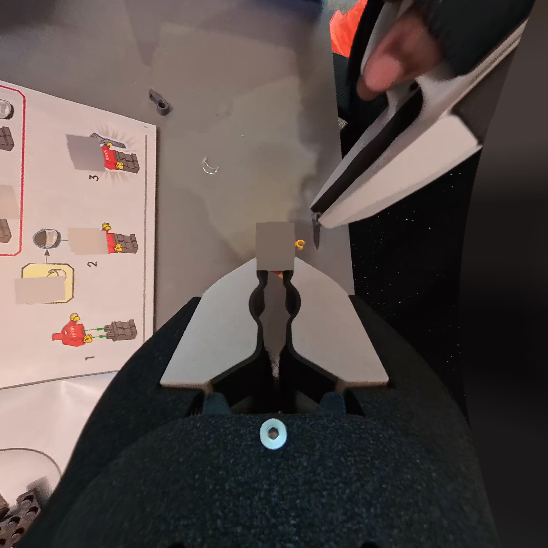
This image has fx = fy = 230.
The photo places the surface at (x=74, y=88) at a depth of 6.4 inches.
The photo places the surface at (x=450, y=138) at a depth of 2.6 inches.
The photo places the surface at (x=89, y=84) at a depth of 6.6 inches.
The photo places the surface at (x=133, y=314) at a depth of 6.9 inches.
